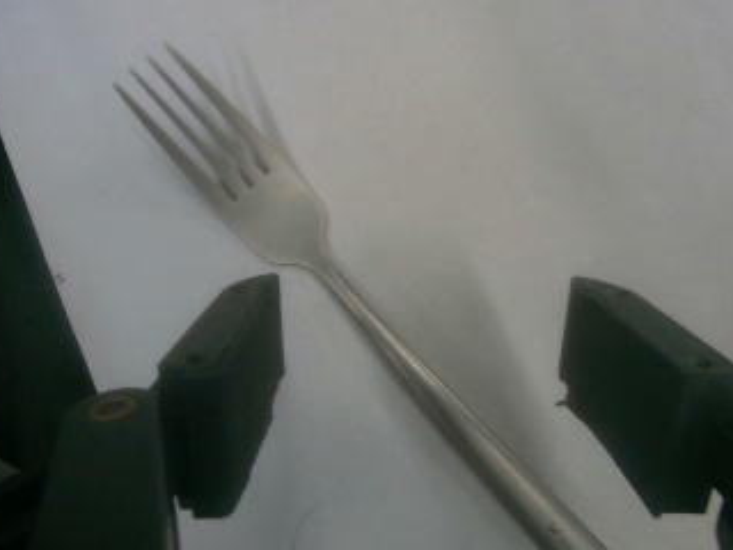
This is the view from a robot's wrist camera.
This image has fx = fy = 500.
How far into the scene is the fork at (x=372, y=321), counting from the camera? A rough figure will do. Looks like 14 cm.
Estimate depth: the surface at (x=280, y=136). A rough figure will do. 14 cm, roughly.
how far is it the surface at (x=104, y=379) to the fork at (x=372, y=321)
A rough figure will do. The distance is about 8 cm.
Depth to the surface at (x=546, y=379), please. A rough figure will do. I'd say 13 cm.
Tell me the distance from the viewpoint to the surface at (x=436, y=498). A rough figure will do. About 13 cm.
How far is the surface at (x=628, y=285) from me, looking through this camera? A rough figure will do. Close to 13 cm.
